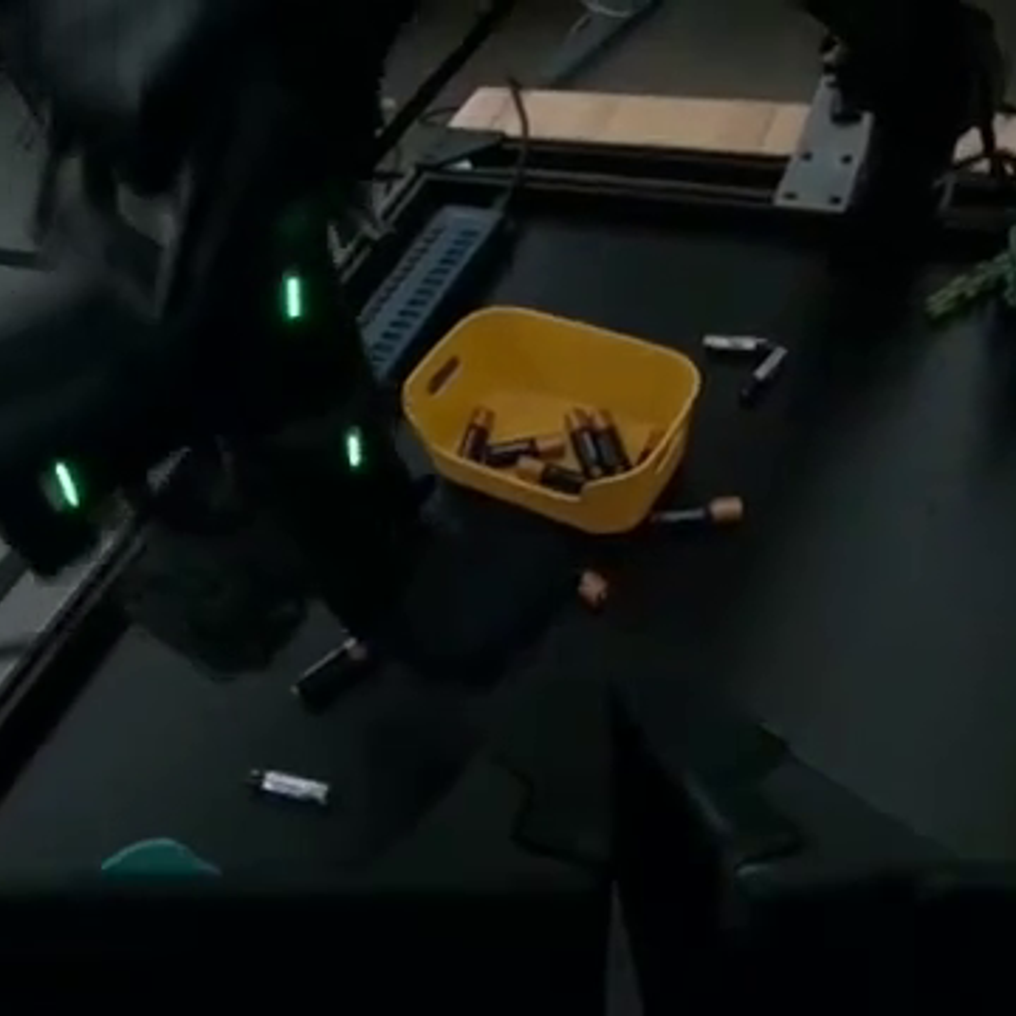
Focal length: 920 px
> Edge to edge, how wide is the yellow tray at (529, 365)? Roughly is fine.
Around 0.16 m.
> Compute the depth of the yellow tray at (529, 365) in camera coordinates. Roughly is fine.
Around 0.57 m.
